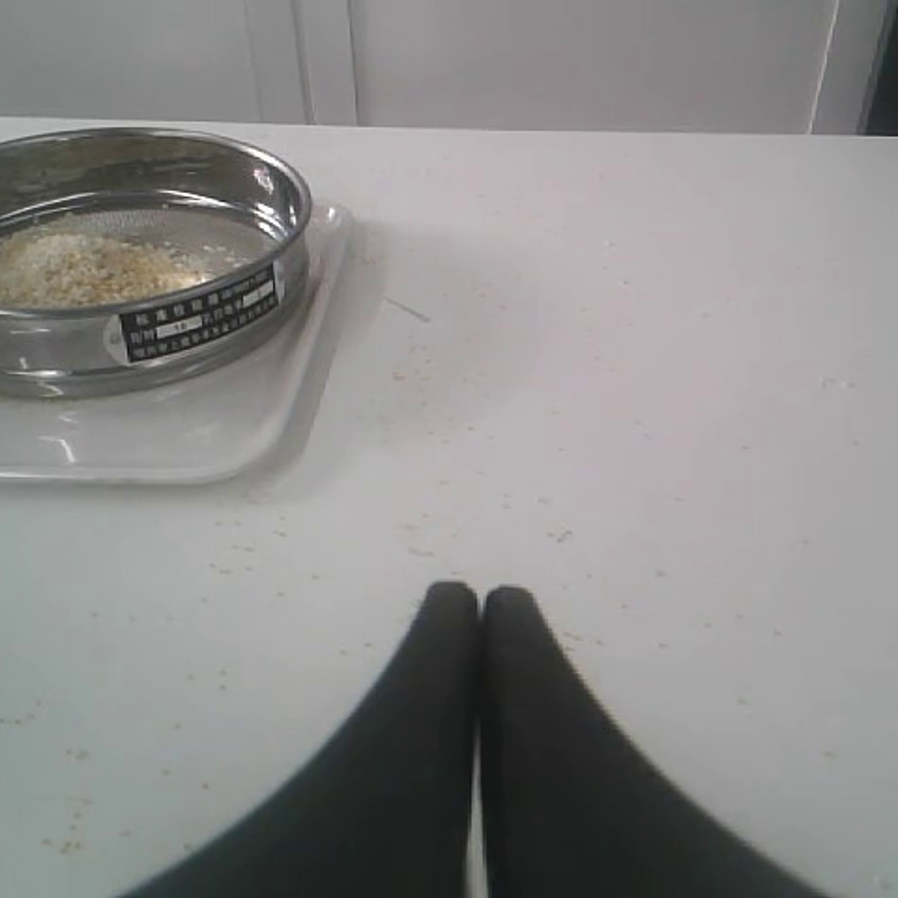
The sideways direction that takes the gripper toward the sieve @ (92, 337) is left.
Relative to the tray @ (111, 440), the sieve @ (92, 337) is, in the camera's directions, 0.00m left, 0.04m up and 0.01m back.
